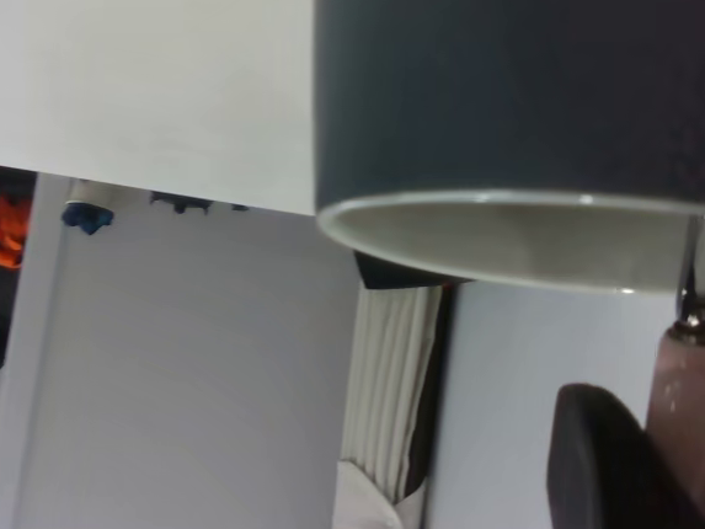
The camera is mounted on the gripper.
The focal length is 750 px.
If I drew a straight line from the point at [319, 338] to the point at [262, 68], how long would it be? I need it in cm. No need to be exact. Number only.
127
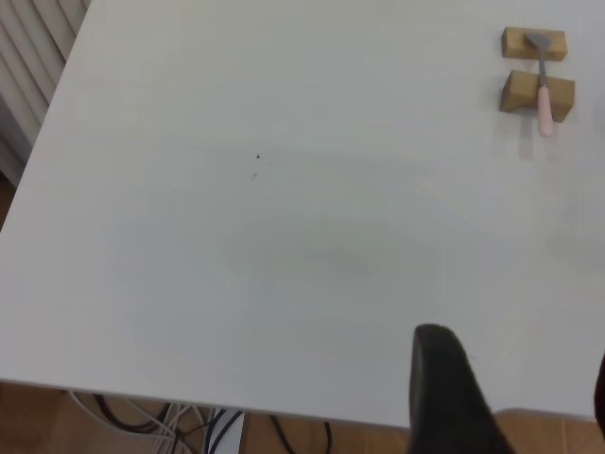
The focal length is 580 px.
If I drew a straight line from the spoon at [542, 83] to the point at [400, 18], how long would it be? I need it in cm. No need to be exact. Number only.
17
